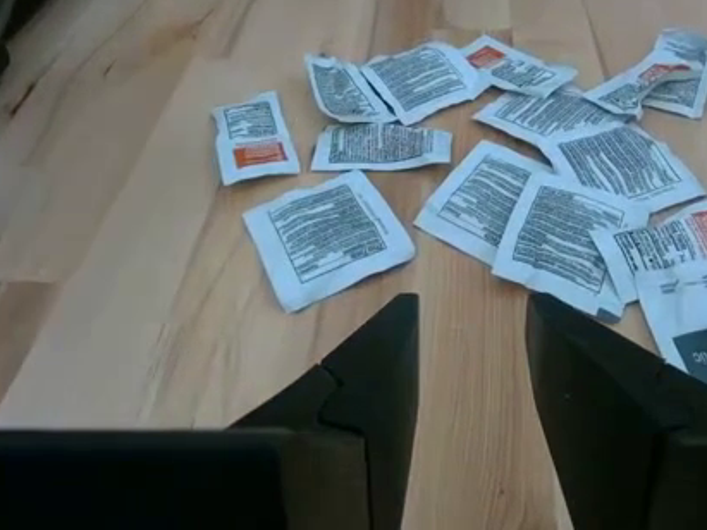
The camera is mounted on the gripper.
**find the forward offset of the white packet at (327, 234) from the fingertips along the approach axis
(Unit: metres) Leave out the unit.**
0.104

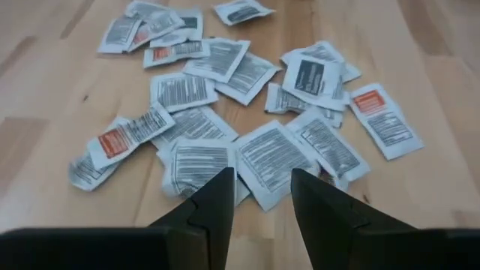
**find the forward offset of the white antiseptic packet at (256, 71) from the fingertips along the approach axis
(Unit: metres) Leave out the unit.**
0.124

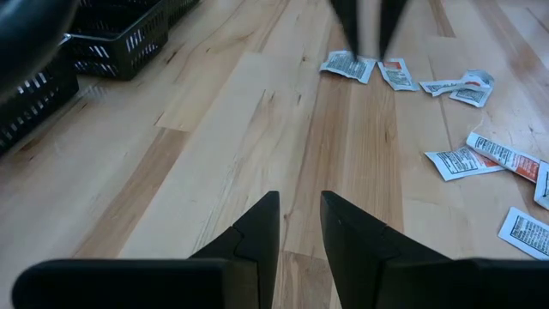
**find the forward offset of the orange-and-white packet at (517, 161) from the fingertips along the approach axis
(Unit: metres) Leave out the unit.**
0.114

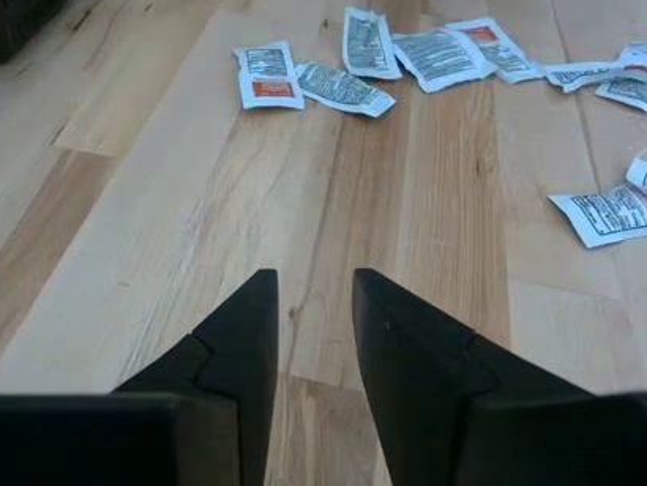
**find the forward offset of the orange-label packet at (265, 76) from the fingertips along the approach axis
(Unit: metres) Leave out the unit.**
0.201

